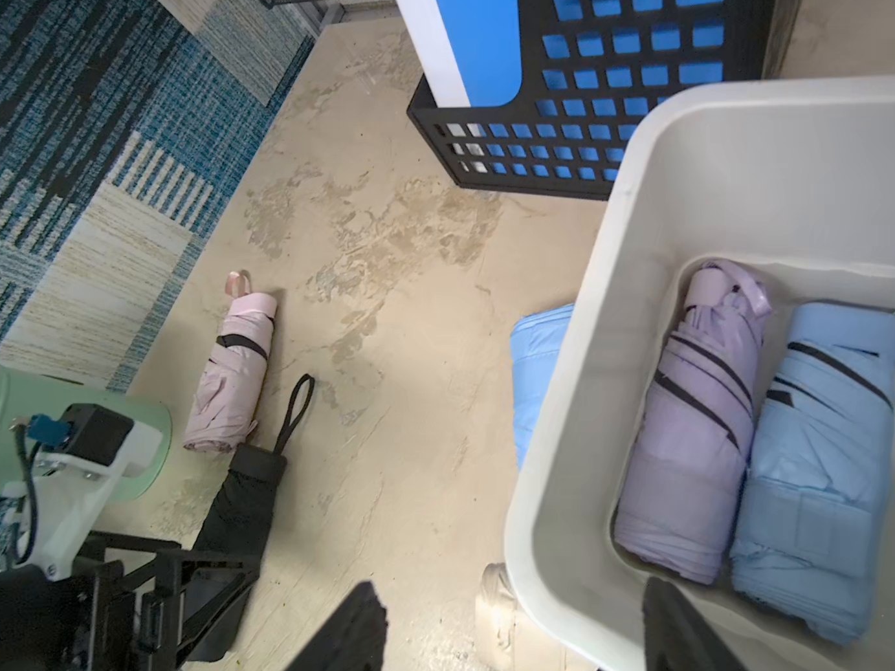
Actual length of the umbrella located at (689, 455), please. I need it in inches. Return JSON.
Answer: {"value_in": 6.4}
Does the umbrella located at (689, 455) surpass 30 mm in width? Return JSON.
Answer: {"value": true}
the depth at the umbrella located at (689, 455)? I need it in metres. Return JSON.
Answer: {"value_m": 0.227}
